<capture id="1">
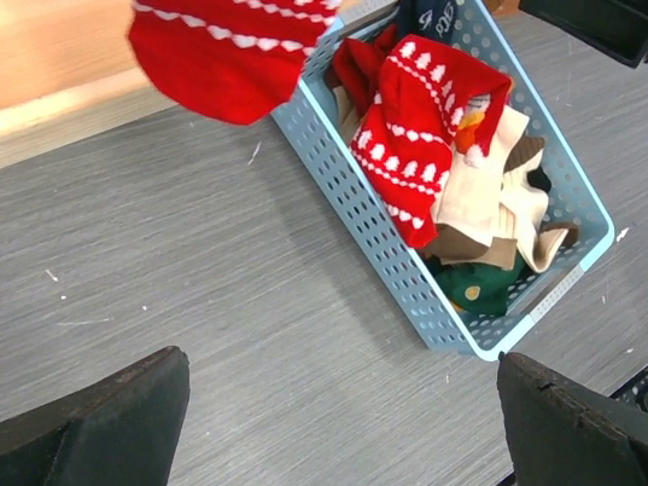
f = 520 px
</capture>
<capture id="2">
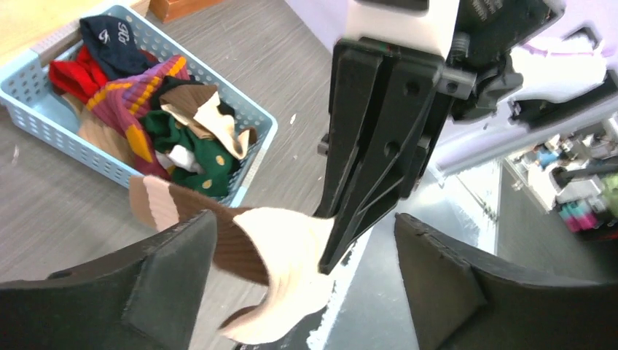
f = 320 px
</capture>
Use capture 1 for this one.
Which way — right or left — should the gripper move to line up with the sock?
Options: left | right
right
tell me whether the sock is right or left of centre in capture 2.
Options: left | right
left
